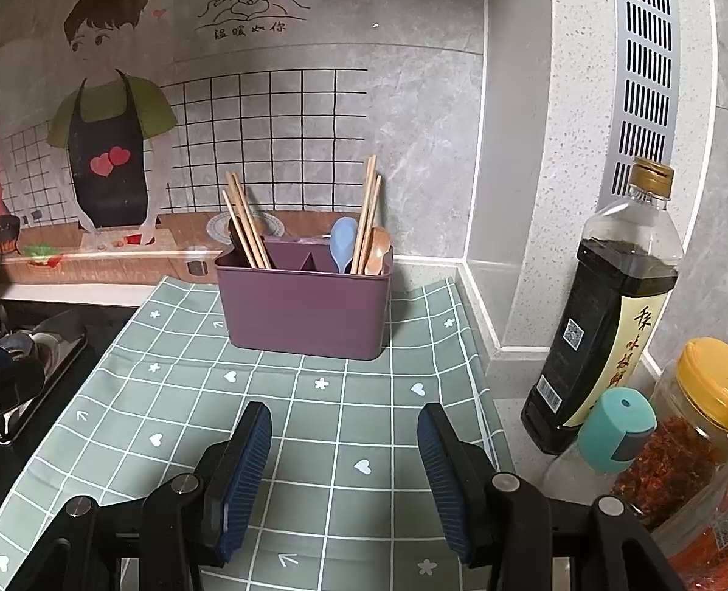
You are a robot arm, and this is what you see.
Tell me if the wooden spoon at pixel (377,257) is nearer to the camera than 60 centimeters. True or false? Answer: True.
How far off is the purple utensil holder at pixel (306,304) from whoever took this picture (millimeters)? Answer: 384 millimeters from the camera.
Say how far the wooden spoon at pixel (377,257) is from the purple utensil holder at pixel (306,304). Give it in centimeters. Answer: Roughly 9.6 centimeters in a straight line.
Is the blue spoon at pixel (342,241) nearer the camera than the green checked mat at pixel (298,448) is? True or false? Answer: False.
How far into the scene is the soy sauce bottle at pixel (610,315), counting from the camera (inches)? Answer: 8.9 inches, roughly.
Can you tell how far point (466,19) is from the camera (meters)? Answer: Estimated at 0.356 meters.
